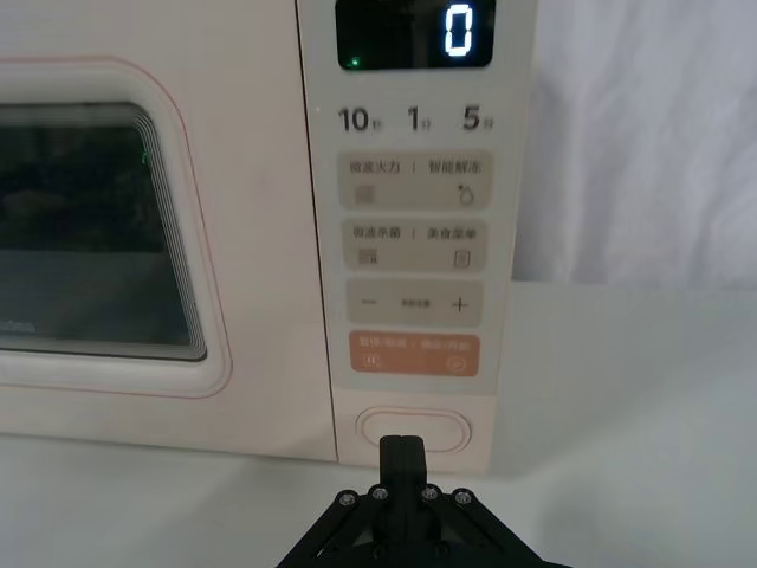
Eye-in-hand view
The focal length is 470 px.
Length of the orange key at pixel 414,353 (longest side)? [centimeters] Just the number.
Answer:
5.8
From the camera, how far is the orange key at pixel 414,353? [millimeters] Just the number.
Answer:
211
